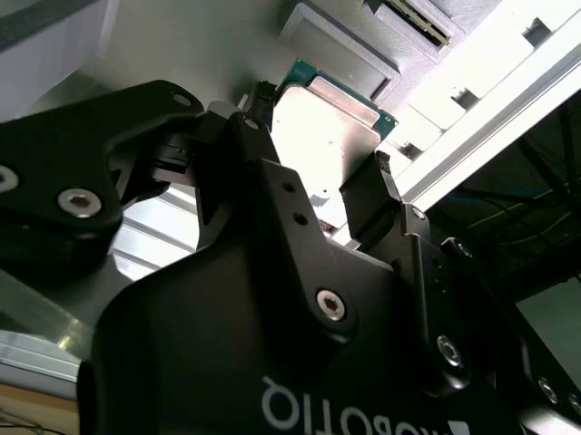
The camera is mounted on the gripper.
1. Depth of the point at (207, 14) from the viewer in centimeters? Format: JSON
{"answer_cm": 16.3}
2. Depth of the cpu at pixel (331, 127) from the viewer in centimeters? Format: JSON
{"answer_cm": 15.0}
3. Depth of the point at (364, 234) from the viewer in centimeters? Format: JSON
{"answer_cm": 14.6}
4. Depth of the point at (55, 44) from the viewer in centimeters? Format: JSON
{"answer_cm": 13.2}
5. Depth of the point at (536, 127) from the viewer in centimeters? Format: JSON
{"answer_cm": 103.2}
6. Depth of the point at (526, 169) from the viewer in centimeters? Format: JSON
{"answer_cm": 114.1}
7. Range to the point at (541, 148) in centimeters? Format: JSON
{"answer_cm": 108.3}
